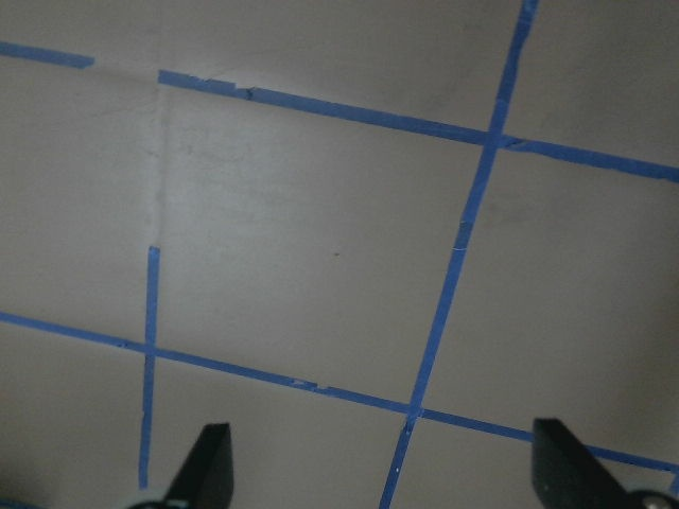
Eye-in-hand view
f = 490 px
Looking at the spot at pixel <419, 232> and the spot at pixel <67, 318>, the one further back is the spot at pixel <67, 318>.
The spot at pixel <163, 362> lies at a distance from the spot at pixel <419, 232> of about 264 mm.
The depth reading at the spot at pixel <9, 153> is 403 mm.
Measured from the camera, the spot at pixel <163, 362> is 453 mm away.
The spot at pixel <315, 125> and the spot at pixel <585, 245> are 218 mm apart.
